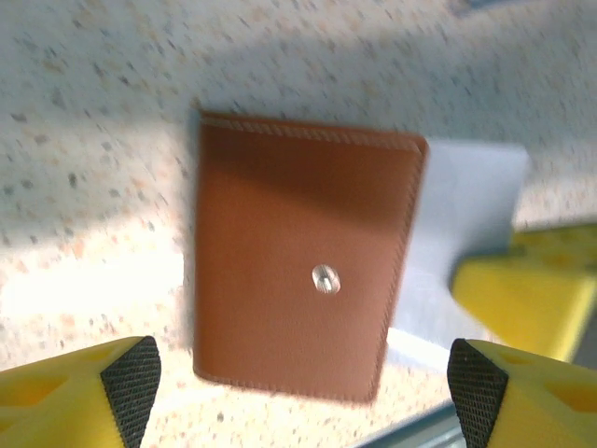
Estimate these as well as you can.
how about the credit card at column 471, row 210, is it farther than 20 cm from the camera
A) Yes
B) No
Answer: B
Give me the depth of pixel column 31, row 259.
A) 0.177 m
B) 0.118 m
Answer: B
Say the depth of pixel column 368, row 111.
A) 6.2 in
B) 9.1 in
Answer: A
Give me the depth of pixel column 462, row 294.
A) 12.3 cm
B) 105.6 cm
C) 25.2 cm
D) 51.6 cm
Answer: A
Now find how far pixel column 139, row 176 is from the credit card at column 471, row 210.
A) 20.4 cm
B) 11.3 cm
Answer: B
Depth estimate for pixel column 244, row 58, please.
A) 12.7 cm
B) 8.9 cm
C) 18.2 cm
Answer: A
